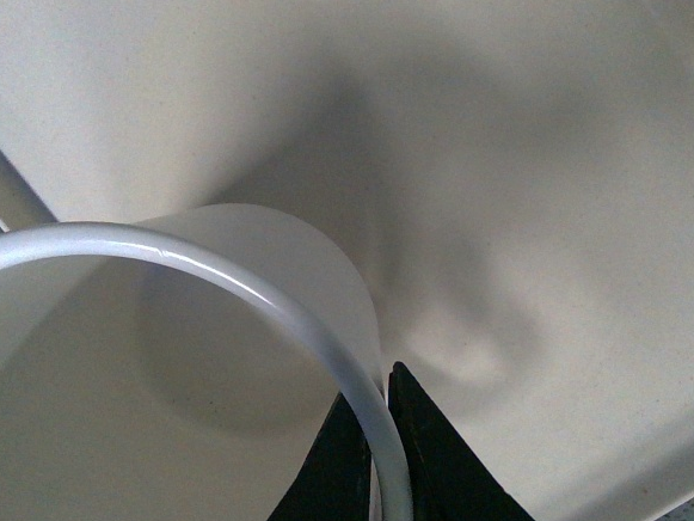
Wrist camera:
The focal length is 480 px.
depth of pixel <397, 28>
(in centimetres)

about 15.2 centimetres

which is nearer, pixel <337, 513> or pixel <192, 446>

pixel <337, 513>

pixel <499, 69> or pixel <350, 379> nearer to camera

pixel <350, 379>

